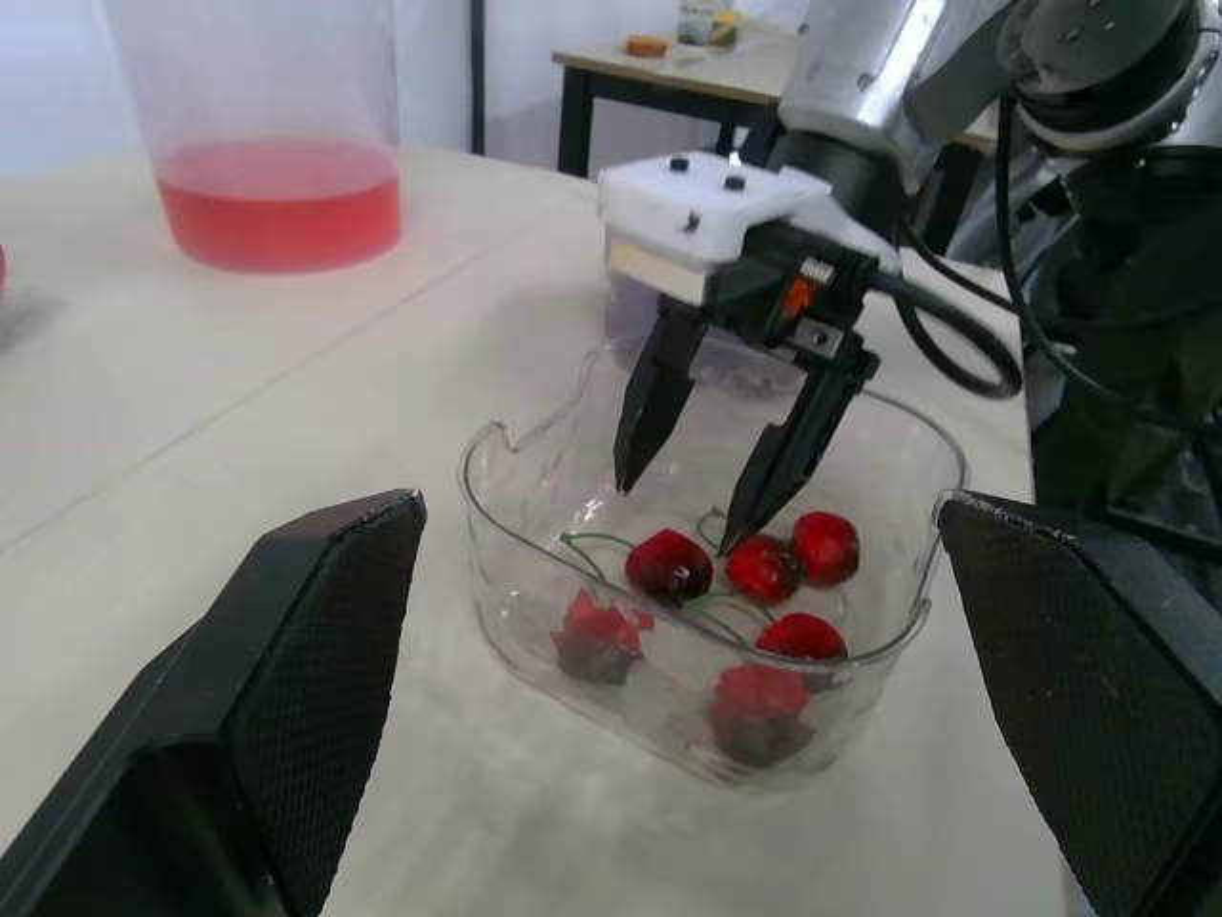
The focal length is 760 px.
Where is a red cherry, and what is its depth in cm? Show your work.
Location: (825, 539)
Edge pixels: (819, 513), (837, 585)
Apparent size = √((837 - 819)² + (585 - 513)²) = 74 px
True size ≈ 3.0 cm
Depth = focal length · true size / apparent size = 760 · 3.0 / 74 = 30.8 cm
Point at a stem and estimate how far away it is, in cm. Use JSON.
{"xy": [566, 539], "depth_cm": 31.2}
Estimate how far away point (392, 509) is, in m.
0.089
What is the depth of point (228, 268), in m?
0.508
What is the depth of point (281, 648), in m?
0.062
